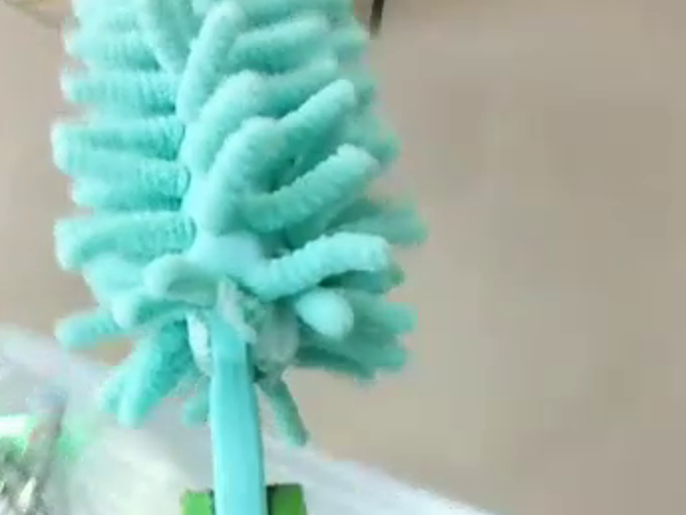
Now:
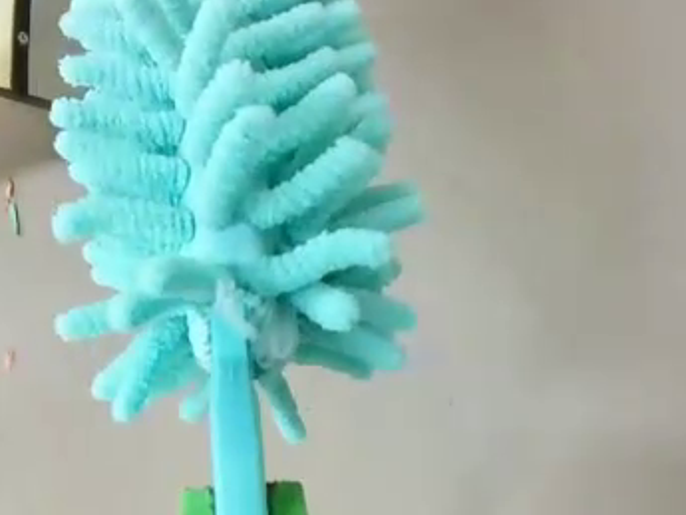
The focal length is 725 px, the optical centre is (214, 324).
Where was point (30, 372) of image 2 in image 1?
hidden
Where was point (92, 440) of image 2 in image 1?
hidden
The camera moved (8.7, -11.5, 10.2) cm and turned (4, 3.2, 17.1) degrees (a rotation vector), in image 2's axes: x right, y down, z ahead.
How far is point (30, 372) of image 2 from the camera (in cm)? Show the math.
Same point in image 1: hidden, so can't triangulate
Depth ≈ 81.8 cm
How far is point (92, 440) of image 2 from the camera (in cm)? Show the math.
Same point in image 1: hidden, so can't triangulate
Depth ≈ 73.6 cm
